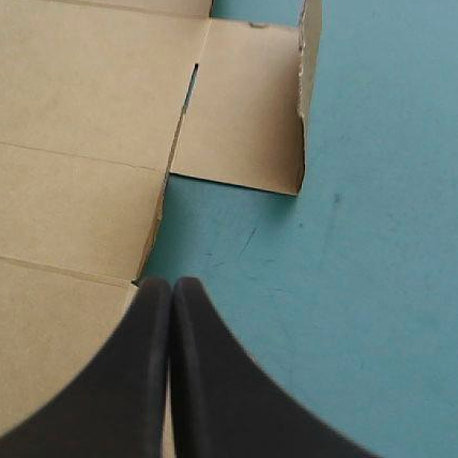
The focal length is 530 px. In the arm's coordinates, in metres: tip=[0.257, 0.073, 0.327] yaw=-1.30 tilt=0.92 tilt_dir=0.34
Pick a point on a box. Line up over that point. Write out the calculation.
Box: at (36, 94)
Going straight down, the gripper lands at: (193, 434)
Offset right in the image ≈ -0.136 m
Offset up in the image ≈ 0.269 m
Image right, in the arm's axes = (cos(yaw), sin(yaw)) = (cos(-1.30), sin(-1.30)) = (0.267, -0.964)
Image up, in the arm's axes = (-sin(yaw), cos(yaw)) = (0.964, 0.267)
Move = offset right × image right + offset up × image up = -0.136 × (0.267, -0.964) + 0.269 × (0.964, 0.267) = (0.223, 0.203) m
Goal = tip + move = (0.257, 0.073) + (0.223, 0.203) = (0.480, 0.276) m
Distance to move = √(0.223² + 0.203²) = 0.302 m
Already lined up (within 0.02 m)? 0.302 ≥ 0.02, so no
